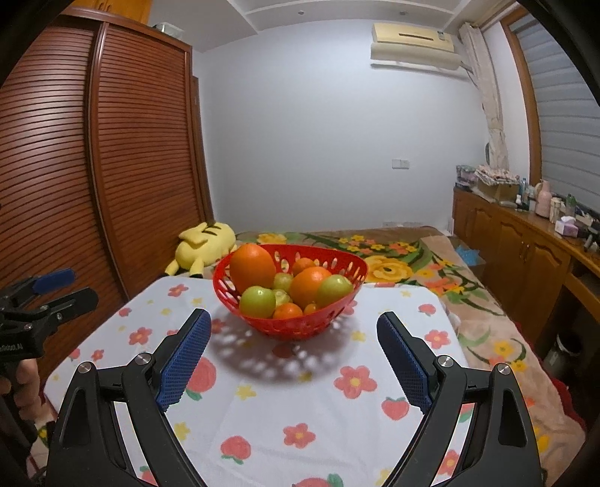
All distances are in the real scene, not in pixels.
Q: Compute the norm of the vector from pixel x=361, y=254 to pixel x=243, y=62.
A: 214 cm
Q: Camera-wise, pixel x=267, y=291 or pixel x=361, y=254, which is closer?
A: pixel x=267, y=291
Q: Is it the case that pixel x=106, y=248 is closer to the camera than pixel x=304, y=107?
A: yes
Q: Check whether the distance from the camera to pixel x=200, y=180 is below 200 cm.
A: yes
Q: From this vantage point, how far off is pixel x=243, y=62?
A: 172 cm
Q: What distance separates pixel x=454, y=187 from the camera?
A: 183 cm
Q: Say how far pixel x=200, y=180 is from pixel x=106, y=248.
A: 75 cm
